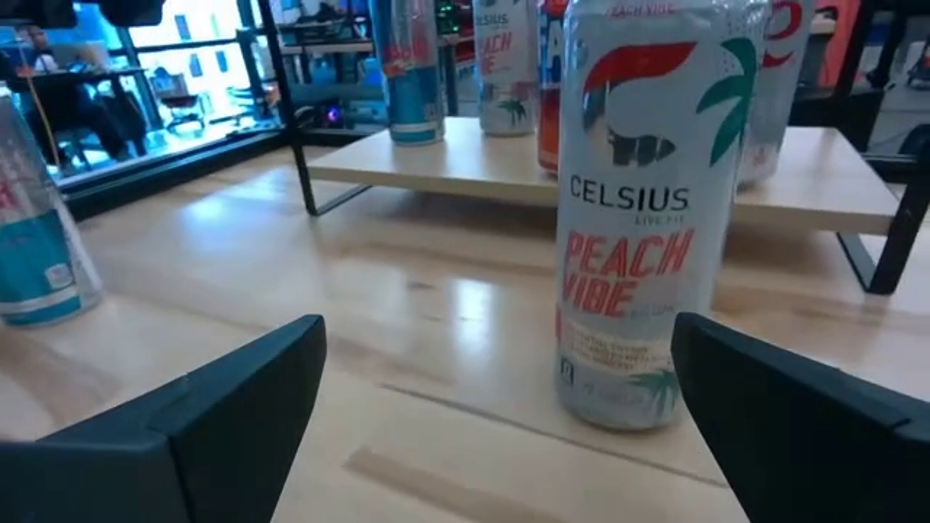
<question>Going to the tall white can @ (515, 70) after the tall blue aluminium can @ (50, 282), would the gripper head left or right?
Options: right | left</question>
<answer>right</answer>
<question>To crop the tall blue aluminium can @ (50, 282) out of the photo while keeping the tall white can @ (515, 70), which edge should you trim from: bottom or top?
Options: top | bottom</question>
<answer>bottom</answer>
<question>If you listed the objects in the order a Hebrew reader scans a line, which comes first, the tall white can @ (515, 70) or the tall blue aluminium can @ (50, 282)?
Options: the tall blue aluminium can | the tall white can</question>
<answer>the tall white can</answer>
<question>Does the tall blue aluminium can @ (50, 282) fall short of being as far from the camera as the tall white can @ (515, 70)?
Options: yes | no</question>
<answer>yes</answer>
